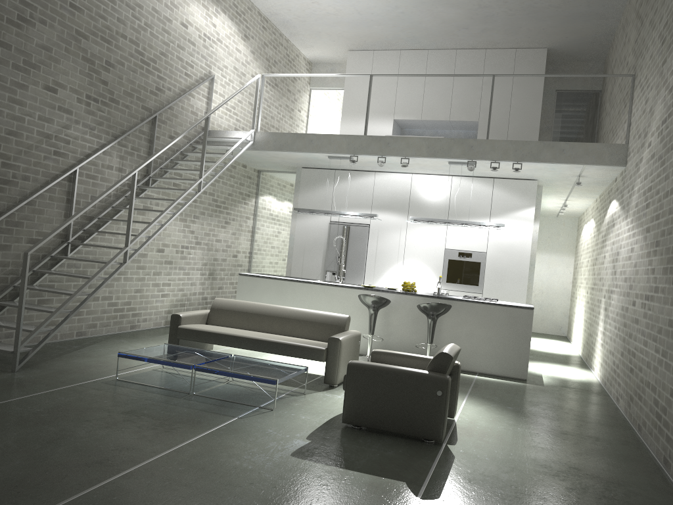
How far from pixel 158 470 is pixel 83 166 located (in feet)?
16.2

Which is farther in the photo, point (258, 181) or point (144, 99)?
point (258, 181)

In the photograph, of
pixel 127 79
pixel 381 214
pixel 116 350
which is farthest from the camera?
pixel 381 214

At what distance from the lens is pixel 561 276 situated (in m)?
14.8

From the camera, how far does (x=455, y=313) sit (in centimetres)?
808

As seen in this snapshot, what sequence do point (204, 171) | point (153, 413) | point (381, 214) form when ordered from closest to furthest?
point (153, 413) → point (204, 171) → point (381, 214)

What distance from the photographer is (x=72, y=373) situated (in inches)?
222

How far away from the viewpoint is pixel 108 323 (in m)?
7.98

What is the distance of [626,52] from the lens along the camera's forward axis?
894 centimetres

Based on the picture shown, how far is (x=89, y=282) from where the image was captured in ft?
20.5

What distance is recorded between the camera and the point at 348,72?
1297cm

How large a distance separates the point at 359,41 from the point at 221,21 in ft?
11.4

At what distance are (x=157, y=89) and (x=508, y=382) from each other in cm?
639

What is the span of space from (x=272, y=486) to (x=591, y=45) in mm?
10989

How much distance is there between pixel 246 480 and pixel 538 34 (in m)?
10.4

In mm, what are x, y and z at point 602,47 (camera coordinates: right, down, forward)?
(5193, -4012, 11385)

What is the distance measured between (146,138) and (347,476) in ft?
20.6

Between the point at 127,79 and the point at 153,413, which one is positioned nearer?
the point at 153,413

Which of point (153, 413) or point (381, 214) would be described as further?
point (381, 214)

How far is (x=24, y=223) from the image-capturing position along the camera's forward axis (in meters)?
6.50

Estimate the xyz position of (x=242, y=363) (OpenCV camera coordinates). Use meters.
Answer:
(-0.91, 1.07, 5.65)

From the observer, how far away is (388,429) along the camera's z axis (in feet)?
15.2

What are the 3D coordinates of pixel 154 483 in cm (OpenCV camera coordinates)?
(-103, 130, 328)
